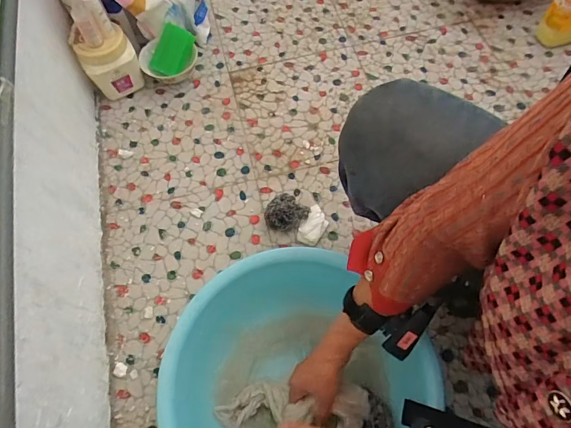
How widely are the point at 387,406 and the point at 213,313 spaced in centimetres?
28.2

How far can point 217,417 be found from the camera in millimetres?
580

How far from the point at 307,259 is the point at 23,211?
38.9 cm

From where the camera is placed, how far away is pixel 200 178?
2.555ft

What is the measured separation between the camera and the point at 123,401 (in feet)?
1.993

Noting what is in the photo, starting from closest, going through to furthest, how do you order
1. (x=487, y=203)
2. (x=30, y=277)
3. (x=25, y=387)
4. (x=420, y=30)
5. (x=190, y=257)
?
(x=487, y=203)
(x=25, y=387)
(x=30, y=277)
(x=190, y=257)
(x=420, y=30)

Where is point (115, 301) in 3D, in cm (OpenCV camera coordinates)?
(-29.2, 15.1, 67.4)

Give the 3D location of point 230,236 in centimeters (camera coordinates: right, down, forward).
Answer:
(-10.2, 4.1, 72.5)

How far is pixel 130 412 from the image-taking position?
601mm

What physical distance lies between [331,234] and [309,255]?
14.0 centimetres

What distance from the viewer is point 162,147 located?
32.13 inches

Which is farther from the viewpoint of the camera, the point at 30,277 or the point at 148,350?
the point at 148,350

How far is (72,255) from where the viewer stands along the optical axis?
60.3 cm

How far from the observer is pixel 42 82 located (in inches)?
25.68

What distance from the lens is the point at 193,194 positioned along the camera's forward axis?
2.506 feet

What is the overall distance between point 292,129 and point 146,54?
36.9cm

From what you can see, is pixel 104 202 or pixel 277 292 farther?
pixel 104 202

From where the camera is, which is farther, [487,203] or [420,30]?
[420,30]

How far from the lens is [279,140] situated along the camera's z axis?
80.8cm

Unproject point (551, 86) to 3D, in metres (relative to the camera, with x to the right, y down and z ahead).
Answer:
(0.575, -0.276, 0.845)

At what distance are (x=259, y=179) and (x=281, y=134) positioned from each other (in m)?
0.114

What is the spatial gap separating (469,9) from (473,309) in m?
0.754

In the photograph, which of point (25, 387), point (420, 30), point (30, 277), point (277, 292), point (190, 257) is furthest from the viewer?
point (420, 30)
